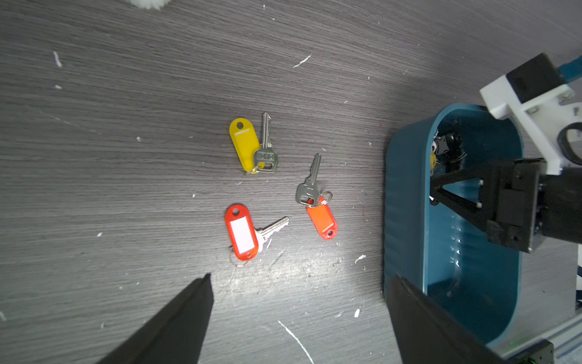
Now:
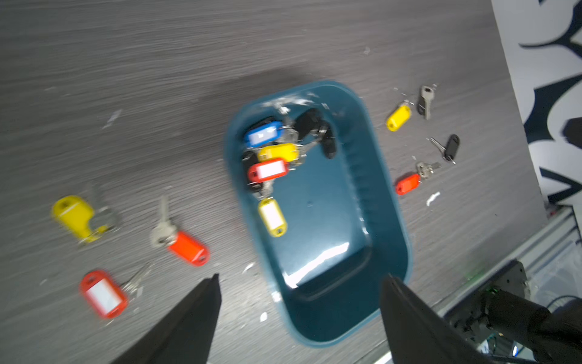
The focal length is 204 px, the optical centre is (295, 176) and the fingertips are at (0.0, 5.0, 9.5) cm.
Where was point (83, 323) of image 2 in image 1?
[214, 254]
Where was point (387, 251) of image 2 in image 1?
[479, 290]
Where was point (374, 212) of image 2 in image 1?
[476, 248]
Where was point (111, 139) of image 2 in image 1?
[294, 80]
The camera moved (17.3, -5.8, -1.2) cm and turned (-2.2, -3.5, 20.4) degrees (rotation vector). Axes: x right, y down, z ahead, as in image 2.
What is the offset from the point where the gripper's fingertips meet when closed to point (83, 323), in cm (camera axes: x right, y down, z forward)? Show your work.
Same point in image 1: (214, 254)
Lens distortion: small
Corrected for the turn = (214, 254) rotated by (2.2, 3.5, -20.4) degrees = (259, 264)
Parallax in x = 259 - 83 = 176 px
Pixels from centre = 259 - 295 = -36 px
Depth = (focal length * move right - pixels from centre * move ahead) / parallax = (204 * 17.3 - (-36) * (-1.2)) / 176 = (3529.2 - 43.2) / 176 = 3486 / 176 = 19.8 cm
Right of the camera ~ -20.7 cm
Down from the camera ~ 13.5 cm
Offset = (right, down, depth) - fingertips = (-20.7, 13.5, 19.8) - (0.0, 5.0, 9.5) = (-20.7, 8.5, 10.3) cm
Between the fingers? no
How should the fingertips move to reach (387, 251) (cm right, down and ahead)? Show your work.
Same point in image 1: (479, 290)
Lens distortion: small
Corrected for the turn = (479, 290) rotated by (2.2, 3.5, -20.4) degrees = (529, 211)
Parallax in x = 529 - 387 = 142 px
Pixels from centre = 529 - 295 = 234 px
Depth = (focal length * move right - pixels from centre * move ahead) / parallax = (204 * 17.3 - 234 * (-1.2)) / 142 = (3529.2 - (-280.8)) / 142 = 3810 / 142 = 26.8 cm
Right of the camera ~ 12.1 cm
Down from the camera ~ 9.3 cm
Offset = (right, down, depth) - fingertips = (12.1, 9.3, 26.8) - (0.0, 5.0, 9.5) = (12.1, 4.3, 17.3) cm
Between the fingers? no
